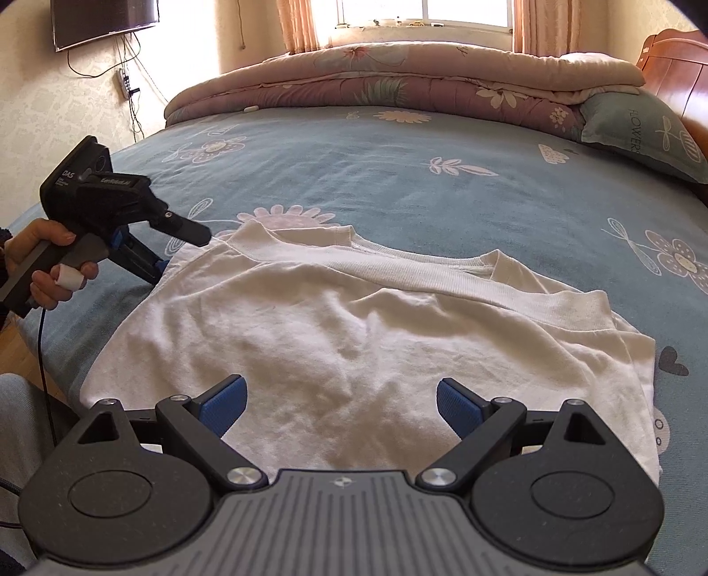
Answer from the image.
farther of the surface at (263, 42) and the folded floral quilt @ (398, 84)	the surface at (263, 42)
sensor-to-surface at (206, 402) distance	100 millimeters
